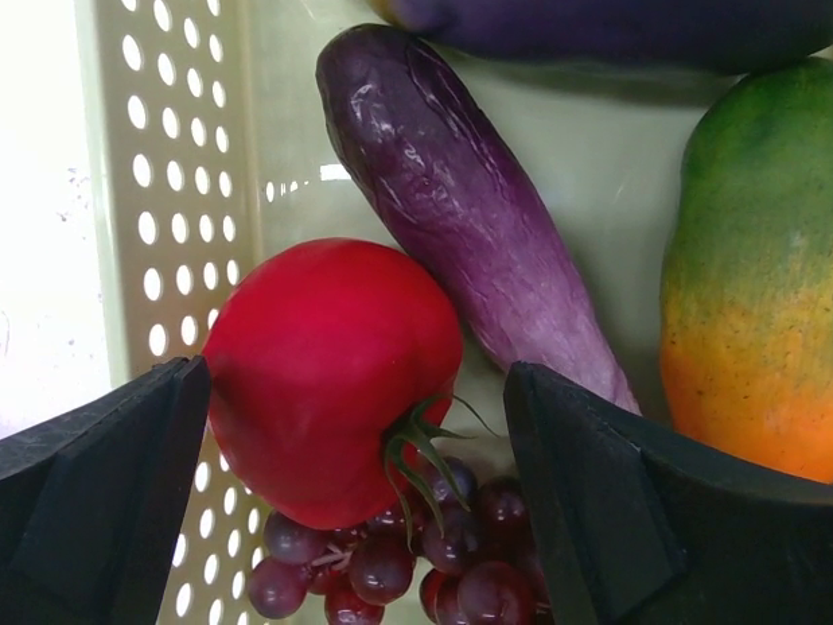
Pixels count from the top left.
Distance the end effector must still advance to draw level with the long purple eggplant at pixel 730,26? 2.1in.
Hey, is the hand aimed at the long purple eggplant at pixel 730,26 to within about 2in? No.
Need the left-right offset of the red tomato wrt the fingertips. Left: 0.2in.
